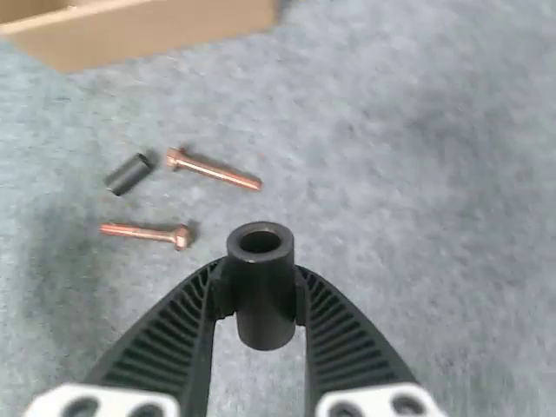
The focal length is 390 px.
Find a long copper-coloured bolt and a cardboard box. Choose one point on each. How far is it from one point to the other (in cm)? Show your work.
Long copper-coloured bolt: pixel (176, 160), depth: about 30.0 cm
Cardboard box: pixel (74, 35), depth: about 28.1 cm
Offset in the image plane: about 11.0 cm
Depth offset = 30.0 - 28.1 = 1.9 cm
Straight-line distance = sqrt(offset in the image plane^2 + depth offset^2) = sqrt(11.0^2 + 1.9^2) = 11.2 cm
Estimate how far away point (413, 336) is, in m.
0.288
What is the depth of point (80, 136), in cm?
32.4
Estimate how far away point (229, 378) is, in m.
0.298
